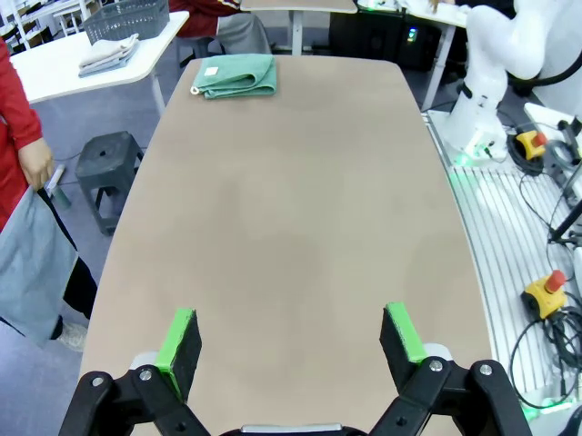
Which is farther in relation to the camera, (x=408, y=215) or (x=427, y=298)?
(x=408, y=215)

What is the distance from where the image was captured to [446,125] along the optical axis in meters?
0.843

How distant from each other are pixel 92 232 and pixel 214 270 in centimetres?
145.4

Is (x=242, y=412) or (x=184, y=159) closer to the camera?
(x=242, y=412)

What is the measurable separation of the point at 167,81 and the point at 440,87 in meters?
2.209

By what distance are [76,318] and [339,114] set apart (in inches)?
56.94

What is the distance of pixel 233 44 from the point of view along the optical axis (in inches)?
67.17

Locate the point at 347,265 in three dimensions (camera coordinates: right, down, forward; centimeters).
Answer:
(8.7, 6.1, 48.5)

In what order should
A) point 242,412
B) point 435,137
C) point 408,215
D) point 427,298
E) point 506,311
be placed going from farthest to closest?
point 435,137 → point 506,311 → point 408,215 → point 427,298 → point 242,412

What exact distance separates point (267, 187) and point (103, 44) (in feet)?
2.828

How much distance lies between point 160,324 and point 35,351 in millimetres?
1378

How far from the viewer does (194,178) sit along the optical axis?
1.908 feet

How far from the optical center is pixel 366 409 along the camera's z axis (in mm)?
366

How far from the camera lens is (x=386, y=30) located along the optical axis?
1.654 metres

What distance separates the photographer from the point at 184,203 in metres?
0.548

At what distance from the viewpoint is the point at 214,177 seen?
582mm

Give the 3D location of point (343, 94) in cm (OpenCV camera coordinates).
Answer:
(12.8, -31.3, 74.2)

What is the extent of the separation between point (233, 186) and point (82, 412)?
0.514 m

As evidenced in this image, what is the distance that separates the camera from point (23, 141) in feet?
1.665

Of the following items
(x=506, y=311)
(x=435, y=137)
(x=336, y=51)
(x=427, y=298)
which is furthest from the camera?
(x=336, y=51)

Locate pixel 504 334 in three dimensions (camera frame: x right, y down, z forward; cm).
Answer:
(43.8, 22.5, 54.8)

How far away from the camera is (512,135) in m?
0.849

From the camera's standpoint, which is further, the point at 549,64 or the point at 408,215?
the point at 549,64
